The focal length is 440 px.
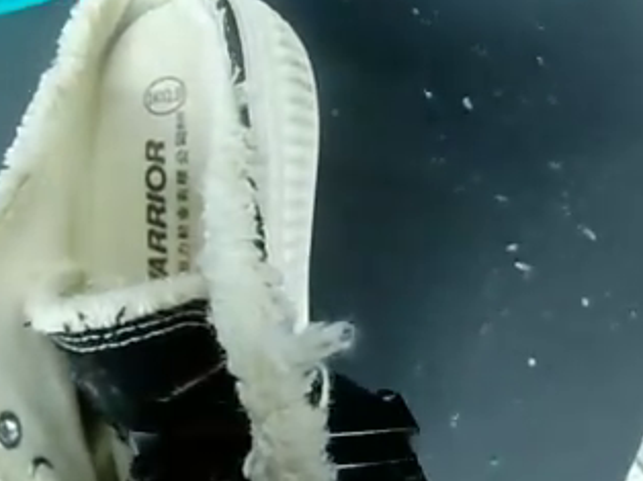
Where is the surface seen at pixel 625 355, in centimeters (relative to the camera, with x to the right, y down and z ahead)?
(15.1, 5.9, 17.0)

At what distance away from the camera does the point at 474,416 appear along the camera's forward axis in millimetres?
183

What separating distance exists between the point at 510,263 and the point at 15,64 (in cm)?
32.7

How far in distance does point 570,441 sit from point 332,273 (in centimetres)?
15.1

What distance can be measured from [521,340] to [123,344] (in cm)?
16.5

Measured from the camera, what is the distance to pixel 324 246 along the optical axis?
19.3cm

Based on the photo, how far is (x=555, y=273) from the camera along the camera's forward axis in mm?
176

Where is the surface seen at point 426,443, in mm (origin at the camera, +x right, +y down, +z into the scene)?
(52, 97, 187)

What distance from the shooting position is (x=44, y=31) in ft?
0.730

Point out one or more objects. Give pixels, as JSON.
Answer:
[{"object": "insole", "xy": [160, 181]}]

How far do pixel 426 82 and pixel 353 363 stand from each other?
0.131 m

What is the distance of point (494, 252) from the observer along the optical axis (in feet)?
0.594

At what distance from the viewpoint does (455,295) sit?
18.4 centimetres

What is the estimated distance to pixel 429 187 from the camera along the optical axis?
0.185 m

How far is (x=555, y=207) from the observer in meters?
0.176
